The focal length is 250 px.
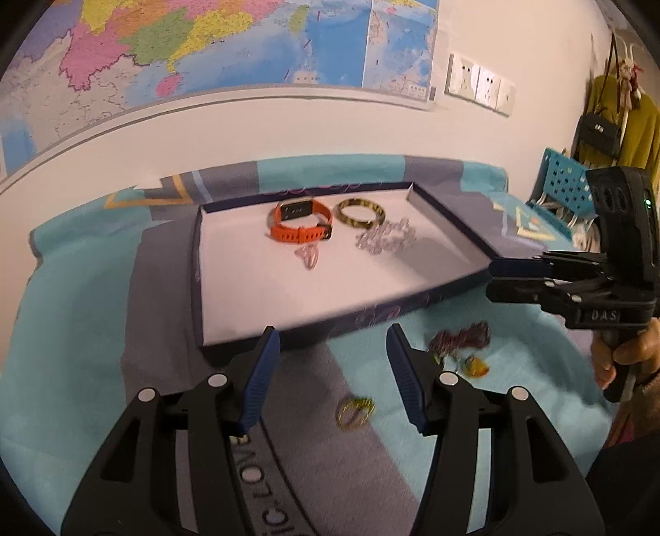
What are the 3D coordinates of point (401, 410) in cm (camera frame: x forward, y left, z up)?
(14.7, -4.7, -9.7)

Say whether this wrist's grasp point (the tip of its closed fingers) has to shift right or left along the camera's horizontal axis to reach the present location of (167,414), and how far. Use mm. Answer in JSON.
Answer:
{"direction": "left", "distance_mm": 53}

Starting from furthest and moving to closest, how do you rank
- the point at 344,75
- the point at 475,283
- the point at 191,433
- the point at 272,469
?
the point at 344,75, the point at 475,283, the point at 272,469, the point at 191,433

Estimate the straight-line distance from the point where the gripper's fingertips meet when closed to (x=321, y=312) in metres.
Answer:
0.071

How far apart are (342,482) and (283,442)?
44 millimetres

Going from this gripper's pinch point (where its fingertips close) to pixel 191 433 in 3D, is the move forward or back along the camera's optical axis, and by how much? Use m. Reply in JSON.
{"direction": "back", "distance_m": 0.080}

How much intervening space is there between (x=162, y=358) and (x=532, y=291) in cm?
26.9

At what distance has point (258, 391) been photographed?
0.268ft

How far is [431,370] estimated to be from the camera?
0.076 m

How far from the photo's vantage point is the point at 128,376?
13.3 centimetres

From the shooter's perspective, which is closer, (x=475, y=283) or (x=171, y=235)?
(x=475, y=283)

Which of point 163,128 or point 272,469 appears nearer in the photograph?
point 272,469

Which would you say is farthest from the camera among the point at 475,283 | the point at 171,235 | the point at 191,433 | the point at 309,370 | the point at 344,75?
the point at 344,75

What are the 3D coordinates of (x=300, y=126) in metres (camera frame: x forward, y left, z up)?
(0.327, 0.045, 0.204)

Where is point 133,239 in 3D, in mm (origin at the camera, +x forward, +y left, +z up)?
(249, 253, 34)

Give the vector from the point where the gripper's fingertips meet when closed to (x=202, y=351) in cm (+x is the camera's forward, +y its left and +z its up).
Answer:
(0.8, 8.1, -1.9)

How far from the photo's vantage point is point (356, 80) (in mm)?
305

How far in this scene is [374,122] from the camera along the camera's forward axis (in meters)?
0.363

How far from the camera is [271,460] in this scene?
11.5cm

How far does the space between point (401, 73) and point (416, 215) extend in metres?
0.243

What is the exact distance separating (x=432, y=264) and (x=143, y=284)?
0.302 m

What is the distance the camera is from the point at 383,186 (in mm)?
340

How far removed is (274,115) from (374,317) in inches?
11.68

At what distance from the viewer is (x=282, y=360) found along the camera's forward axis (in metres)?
0.169

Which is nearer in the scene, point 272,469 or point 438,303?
point 272,469

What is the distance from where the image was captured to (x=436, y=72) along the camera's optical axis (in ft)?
1.065

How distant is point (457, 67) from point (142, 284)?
1.931 ft
